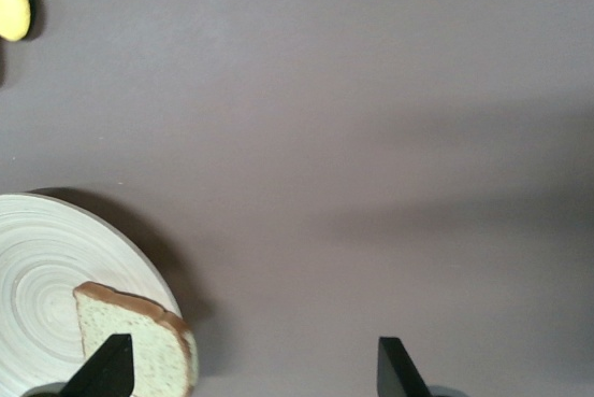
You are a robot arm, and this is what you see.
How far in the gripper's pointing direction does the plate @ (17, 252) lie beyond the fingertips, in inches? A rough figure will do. About 11 in along the axis.
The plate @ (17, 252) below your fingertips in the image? No.
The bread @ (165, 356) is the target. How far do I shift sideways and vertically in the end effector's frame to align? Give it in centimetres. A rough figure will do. Move the gripper 10 cm left and 12 cm down.
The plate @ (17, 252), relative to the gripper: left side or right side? The plate @ (17, 252)? left.
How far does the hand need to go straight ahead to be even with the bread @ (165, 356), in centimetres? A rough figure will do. 23 cm more.
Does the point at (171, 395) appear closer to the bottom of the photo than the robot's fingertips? Yes.
